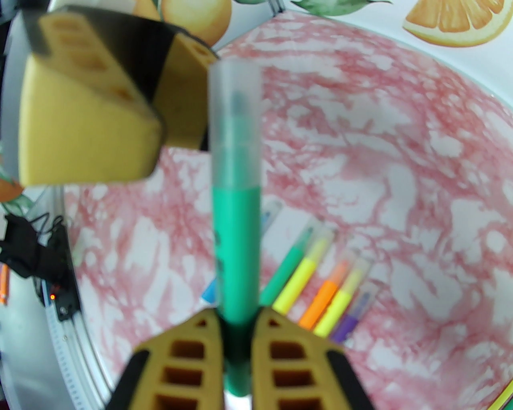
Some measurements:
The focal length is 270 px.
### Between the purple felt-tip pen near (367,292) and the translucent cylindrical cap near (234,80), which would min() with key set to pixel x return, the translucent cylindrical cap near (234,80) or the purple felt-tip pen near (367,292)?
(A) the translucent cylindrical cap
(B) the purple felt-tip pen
A

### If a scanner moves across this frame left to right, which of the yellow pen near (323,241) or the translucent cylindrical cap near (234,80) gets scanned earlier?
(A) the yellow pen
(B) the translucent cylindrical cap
B

